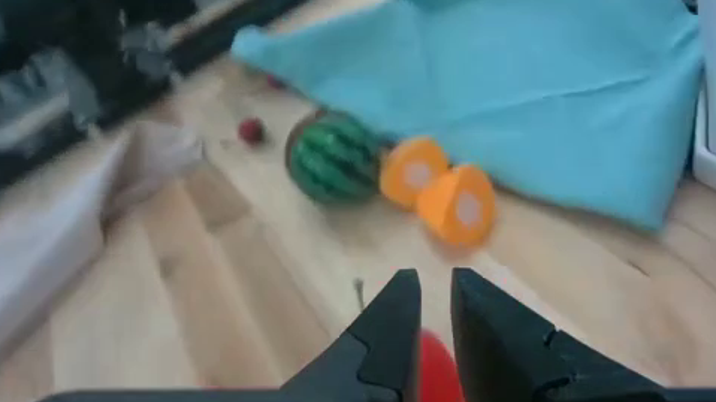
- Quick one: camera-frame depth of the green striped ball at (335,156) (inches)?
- Roughly 11.7 in.
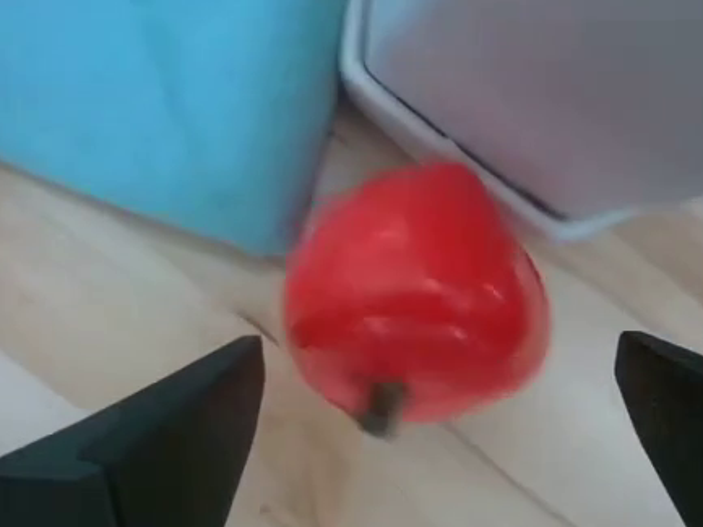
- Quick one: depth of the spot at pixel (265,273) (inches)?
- Roughly 5.9 in.
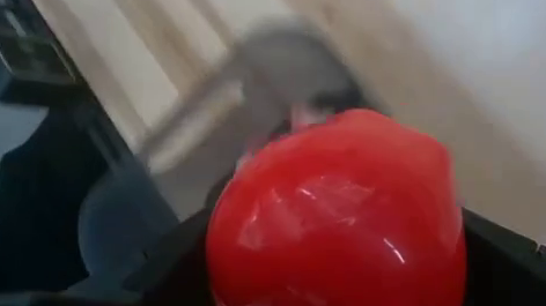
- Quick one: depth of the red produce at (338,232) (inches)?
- Roughly 2.6 in.
